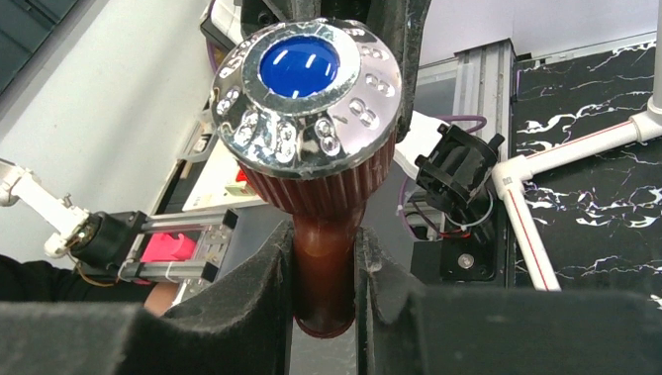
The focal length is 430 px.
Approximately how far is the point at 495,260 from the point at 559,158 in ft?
0.499

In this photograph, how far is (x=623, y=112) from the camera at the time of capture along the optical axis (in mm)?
529

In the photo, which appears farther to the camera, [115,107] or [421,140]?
[115,107]

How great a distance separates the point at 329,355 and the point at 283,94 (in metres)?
0.550

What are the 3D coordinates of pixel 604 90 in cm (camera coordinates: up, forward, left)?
(13.2, 56.0, -37.2)

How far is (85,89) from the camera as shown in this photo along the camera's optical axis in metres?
2.158

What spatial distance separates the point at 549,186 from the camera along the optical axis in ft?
1.741

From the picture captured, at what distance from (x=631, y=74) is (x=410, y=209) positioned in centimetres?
34.9

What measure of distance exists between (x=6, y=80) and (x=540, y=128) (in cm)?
216.7

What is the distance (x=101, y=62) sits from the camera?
7.270 ft

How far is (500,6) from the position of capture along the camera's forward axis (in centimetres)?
63.9

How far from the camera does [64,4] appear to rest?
6.816 feet

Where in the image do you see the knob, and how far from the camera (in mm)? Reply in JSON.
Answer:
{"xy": [305, 87], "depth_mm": 80}

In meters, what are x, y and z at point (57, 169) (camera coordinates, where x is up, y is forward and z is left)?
(0.085, 2.059, 1.279)

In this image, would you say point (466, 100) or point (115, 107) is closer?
point (466, 100)

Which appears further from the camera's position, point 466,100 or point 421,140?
point 466,100

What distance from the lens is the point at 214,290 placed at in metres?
0.089

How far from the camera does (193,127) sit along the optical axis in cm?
265.5
